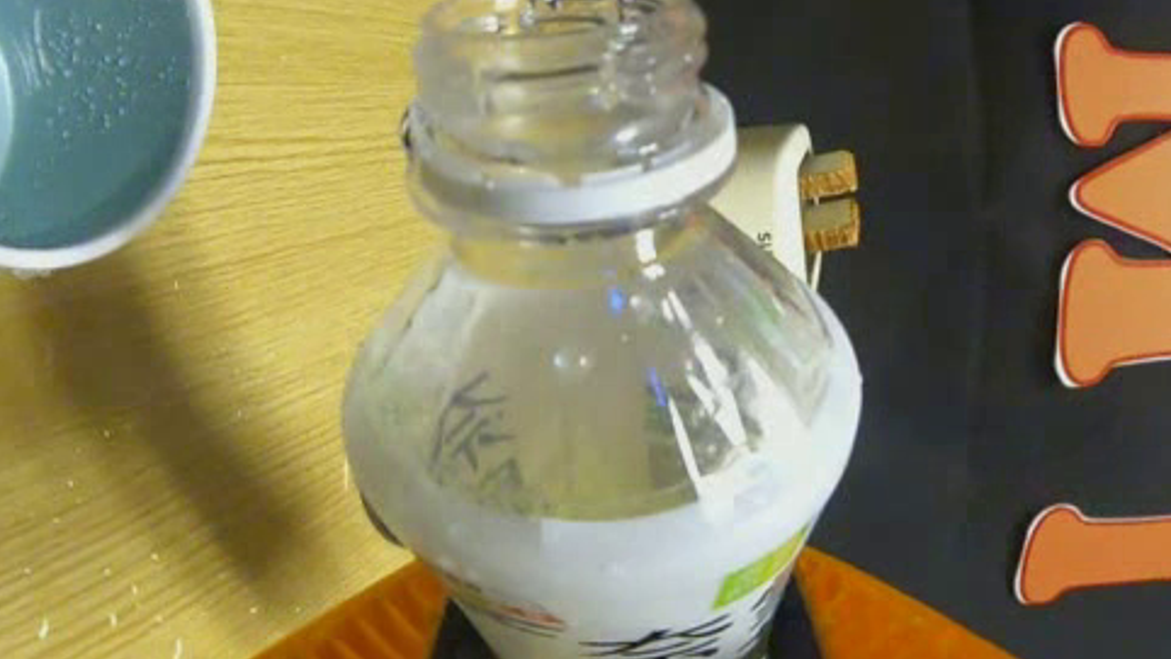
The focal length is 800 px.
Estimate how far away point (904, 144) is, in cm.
65.9
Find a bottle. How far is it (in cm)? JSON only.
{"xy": [601, 382], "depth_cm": 8.2}
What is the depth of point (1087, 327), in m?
0.627
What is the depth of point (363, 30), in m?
0.350
